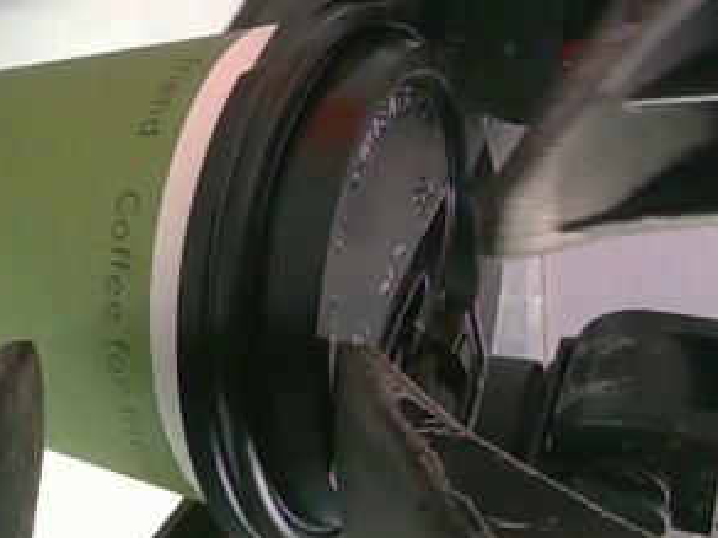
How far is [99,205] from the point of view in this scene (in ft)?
0.47

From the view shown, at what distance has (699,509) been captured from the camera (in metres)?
0.44

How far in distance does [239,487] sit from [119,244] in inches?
1.42

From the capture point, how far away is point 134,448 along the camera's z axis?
0.480 ft

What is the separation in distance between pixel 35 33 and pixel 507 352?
52.2cm

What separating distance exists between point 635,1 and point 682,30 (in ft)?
0.04

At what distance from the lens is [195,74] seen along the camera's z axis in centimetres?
14.5

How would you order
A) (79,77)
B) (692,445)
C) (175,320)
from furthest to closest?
(692,445) > (79,77) > (175,320)

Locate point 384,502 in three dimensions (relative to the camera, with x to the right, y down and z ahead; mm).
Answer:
(2, 23, 107)

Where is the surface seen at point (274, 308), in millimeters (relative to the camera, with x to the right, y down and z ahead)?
(-11, 5, 136)

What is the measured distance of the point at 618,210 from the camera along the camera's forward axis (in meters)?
0.19

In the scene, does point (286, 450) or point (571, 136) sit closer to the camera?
point (286, 450)

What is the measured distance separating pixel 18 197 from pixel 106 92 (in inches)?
0.81

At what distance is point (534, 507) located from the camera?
0.09 m

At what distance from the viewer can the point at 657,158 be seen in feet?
0.64

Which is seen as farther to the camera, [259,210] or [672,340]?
[672,340]

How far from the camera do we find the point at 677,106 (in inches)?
7.68

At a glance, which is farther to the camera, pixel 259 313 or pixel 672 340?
pixel 672 340

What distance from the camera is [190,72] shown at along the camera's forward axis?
0.15 meters

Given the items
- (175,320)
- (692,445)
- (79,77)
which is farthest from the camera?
(692,445)

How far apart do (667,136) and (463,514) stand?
4.94 inches

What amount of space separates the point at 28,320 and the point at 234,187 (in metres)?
0.04

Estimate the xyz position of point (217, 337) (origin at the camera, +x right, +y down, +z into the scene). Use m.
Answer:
(-0.018, 0.009, 0.133)
